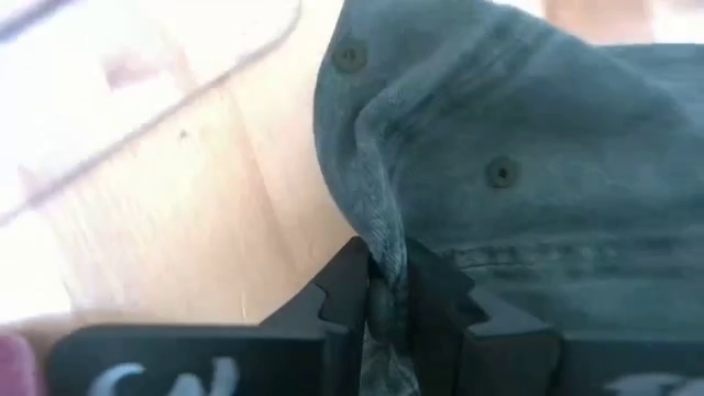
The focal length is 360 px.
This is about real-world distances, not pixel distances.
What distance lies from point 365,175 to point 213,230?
0.08 m

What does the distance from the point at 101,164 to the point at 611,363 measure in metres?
0.18

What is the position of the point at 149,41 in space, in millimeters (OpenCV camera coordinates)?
(-89, -70, 157)

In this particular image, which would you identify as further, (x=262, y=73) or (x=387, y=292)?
(x=262, y=73)

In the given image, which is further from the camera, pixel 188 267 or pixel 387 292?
pixel 188 267

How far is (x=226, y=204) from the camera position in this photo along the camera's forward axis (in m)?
0.16

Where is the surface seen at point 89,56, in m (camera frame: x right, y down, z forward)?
(-0.115, -0.063, 0.156)

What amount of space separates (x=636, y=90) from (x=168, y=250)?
20.0 centimetres

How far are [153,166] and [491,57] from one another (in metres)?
0.14

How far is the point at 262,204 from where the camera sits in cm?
15.7

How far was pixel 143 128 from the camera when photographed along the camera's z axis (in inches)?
6.12

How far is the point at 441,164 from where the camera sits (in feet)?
0.44

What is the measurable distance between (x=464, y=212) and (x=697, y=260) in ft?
0.31

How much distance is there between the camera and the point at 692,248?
0.14 meters

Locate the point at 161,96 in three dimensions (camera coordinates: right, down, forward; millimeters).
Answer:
(-83, -45, 156)

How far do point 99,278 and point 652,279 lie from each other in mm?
228

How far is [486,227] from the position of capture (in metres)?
0.14

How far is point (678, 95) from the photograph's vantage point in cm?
14.6

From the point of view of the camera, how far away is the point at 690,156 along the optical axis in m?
0.14

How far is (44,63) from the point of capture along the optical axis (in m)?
0.15
